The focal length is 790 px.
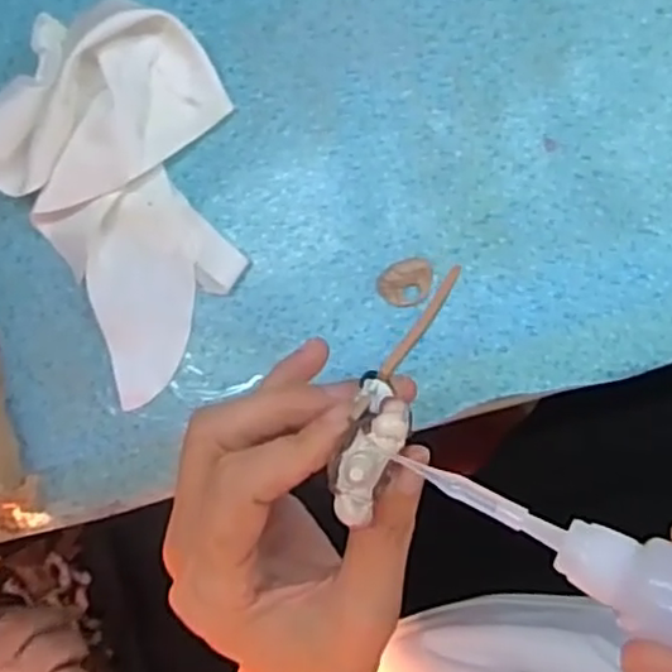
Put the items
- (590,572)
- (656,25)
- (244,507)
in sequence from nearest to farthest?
(590,572), (244,507), (656,25)

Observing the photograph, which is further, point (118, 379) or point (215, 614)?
point (118, 379)

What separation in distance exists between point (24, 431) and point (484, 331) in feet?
0.684

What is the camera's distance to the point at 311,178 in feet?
1.150

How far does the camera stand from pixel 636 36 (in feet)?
1.120

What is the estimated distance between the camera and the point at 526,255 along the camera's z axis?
34.7cm

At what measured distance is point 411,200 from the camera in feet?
1.145

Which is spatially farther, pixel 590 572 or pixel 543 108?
pixel 543 108

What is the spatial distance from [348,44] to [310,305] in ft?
0.389

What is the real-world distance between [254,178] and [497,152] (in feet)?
0.358

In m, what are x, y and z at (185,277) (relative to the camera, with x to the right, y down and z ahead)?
(-0.065, -0.026, 0.350)

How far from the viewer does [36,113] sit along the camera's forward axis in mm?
332

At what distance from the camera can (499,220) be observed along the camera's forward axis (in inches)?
13.64

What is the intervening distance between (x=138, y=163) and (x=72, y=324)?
77 millimetres

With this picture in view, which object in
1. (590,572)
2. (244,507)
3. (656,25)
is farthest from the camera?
(656,25)

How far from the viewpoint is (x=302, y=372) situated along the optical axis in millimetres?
279

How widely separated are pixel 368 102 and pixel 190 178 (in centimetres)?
8.7

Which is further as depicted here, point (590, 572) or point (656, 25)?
point (656, 25)

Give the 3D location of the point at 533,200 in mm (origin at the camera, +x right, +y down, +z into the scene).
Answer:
(89, -61, 345)

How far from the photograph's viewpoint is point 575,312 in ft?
1.141

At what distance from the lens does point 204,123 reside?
0.350m

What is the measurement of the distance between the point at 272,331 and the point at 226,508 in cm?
14.0

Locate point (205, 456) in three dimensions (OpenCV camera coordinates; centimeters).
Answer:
(-3.8, 3.5, 23.7)
